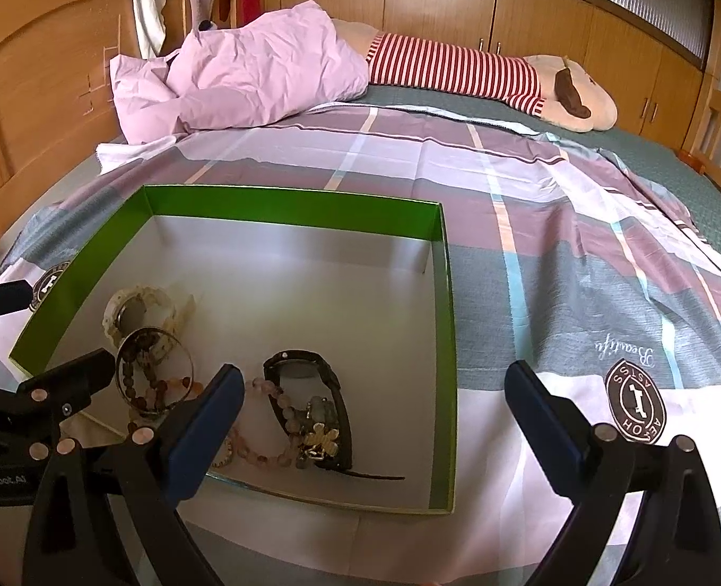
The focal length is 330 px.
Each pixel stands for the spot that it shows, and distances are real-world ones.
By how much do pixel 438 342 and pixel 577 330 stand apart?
12.8 centimetres

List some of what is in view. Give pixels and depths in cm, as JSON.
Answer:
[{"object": "plaid sheet", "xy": [567, 248], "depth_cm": 28.7}, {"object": "pink duvet", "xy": [254, 72], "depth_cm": 48.4}, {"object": "black watch", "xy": [310, 396], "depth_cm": 20.4}]

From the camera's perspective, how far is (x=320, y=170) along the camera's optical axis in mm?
413

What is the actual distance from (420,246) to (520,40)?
1109 millimetres

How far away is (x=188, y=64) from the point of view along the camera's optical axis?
452 mm

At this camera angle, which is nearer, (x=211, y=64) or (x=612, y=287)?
(x=612, y=287)

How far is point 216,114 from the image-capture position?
46.4cm

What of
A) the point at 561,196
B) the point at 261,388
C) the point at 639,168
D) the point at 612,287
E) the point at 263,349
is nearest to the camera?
the point at 261,388

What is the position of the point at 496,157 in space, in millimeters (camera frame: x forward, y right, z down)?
(478, 226, -225)

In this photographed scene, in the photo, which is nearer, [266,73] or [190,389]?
[190,389]

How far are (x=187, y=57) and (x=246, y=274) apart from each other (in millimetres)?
531

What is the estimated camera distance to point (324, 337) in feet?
0.78

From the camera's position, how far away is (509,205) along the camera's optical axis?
1.222 ft

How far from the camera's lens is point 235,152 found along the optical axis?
457 mm

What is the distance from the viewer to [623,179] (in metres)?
0.47

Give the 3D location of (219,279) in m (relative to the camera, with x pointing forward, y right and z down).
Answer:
(0.270, -0.125, -0.010)

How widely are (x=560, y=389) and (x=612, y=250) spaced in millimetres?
246

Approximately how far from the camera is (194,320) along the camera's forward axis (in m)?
0.24
